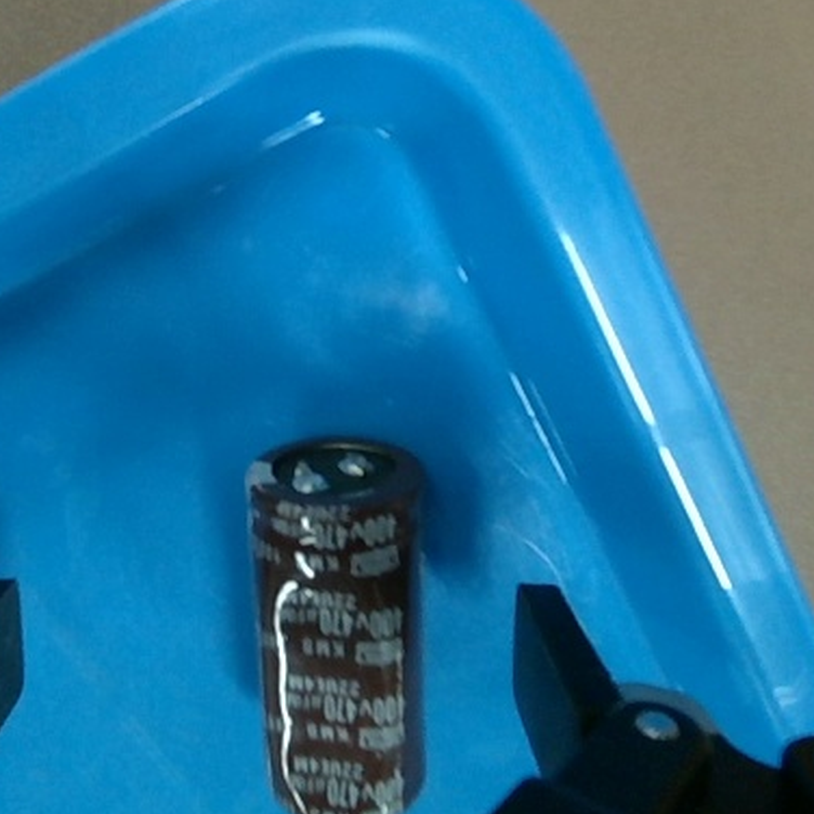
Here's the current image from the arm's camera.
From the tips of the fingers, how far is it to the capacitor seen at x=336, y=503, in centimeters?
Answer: 5.0cm.
